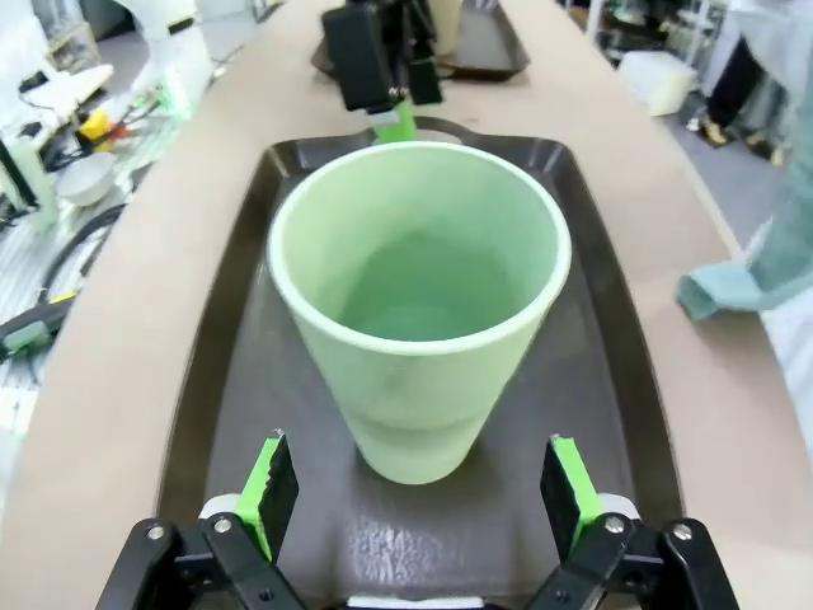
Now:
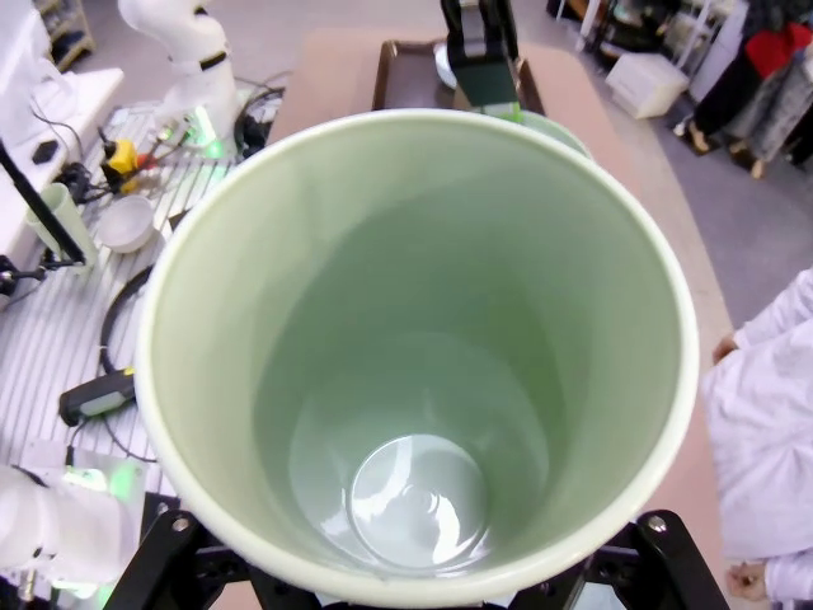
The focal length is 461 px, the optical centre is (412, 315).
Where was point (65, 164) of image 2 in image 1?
[46, 142]
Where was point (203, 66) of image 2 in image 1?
[171, 31]
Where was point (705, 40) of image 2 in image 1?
[710, 35]
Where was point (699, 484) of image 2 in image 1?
[764, 380]
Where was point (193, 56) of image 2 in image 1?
[161, 22]
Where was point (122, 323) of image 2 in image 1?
[67, 267]
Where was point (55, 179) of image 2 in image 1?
[34, 154]
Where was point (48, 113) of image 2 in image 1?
[36, 99]
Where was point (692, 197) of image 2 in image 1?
[714, 187]
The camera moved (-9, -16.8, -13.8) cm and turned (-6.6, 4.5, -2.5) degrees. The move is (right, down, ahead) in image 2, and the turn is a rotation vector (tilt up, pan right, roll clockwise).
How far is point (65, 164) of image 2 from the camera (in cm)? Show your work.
Match in image 1: (46, 142)
Lens distortion: too large to triangulate
Depth by eye: about 75.1 cm
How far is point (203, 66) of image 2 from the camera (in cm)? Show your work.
Match in image 1: (171, 31)
Lens distortion: too large to triangulate
Depth by eye: about 69.2 cm
